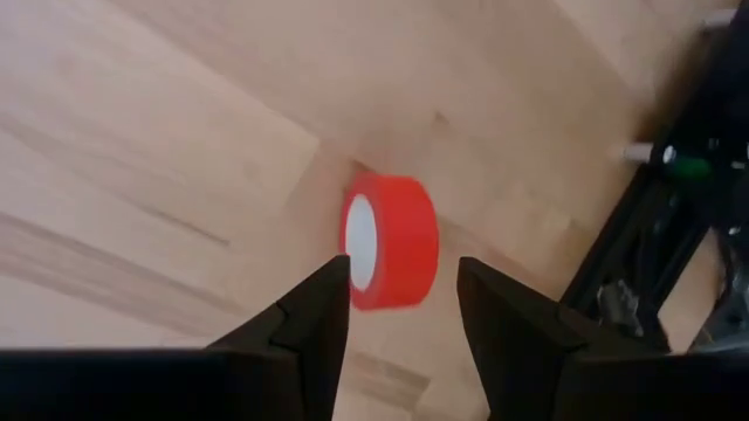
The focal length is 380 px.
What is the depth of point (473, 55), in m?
0.210
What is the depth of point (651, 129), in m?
0.271
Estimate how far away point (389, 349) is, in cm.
23.5
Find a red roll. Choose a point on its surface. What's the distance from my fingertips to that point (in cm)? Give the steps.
Where the fingertips would meet: at (409, 275), depth: about 10.9 cm
Red roll: at (389, 218), depth: about 15.0 cm
Ahead = object depth - fingertip depth = 15.0 - 10.9 = 4.1 cm
Right of the fingertips: about -0.4 cm
Down from the fingertips: about -1.6 cm
Straight-line distance = sqrt(ahead^2 + right^2 + down^2) = sqrt(4.1^2 + (-0.4)^2 + (-1.6)^2) = 4.4 cm
